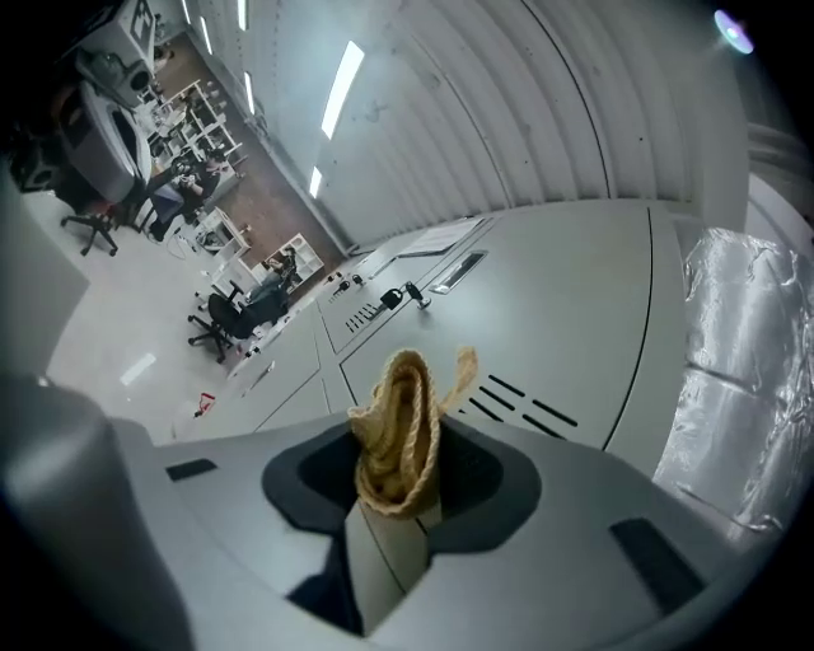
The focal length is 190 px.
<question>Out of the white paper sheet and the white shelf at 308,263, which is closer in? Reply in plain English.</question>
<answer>The white paper sheet is in front.</answer>
